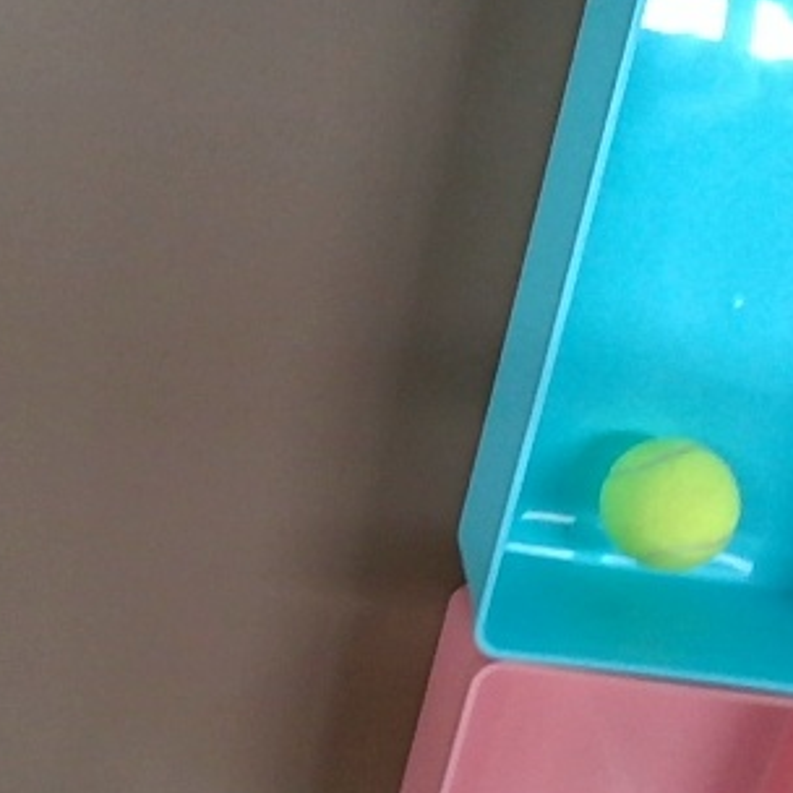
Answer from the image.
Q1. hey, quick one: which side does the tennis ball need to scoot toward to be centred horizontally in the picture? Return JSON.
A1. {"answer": "left"}

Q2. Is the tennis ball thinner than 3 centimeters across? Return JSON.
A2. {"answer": false}

